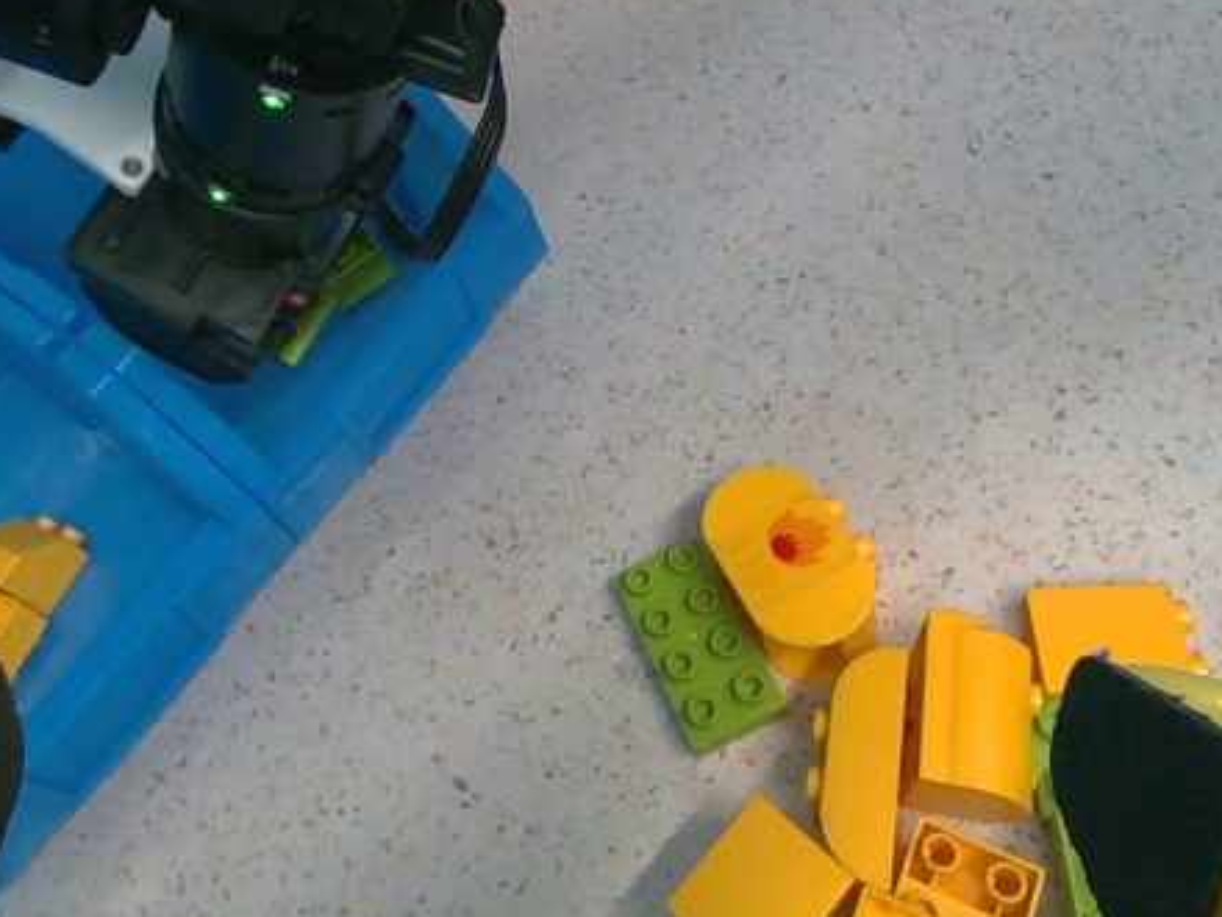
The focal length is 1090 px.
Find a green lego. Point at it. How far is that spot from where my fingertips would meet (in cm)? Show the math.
Where the fingertips would meet: pixel (533, 718), depth ≈ 9.3 cm
Green lego: pixel (715, 671), depth ≈ 33.5 cm
Ahead = object depth - fingertip depth = 33.5 - 9.3 = 24.2 cm
Right of the fingertips ≈ 6.0 cm
Down from the fingertips ≈ 7.4 cm
Total distance = √(ahead² + right² + down²) = √(24.2² + 6.0² + 7.4²) = 26.0 cm
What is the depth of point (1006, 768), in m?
0.278
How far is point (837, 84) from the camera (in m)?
0.489
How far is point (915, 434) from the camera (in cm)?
37.5
